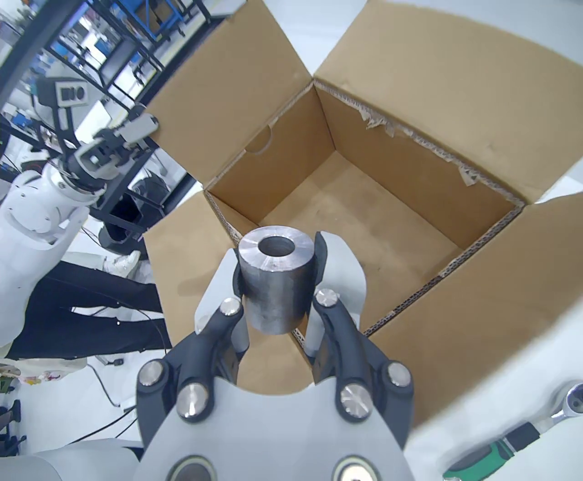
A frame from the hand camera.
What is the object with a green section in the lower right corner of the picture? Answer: A ratchet wrench
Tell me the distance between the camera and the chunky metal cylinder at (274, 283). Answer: 10.0 centimetres, roughly.
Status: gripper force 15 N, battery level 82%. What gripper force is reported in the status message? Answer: The reported gripper force is 15 N.
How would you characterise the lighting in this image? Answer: Bright and fairly even
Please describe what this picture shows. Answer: A robotic gripper holds a hollow metal cylinder above an open, empty cardboard box on a white surface, with another robot arm and workshop equipment visible at the left.
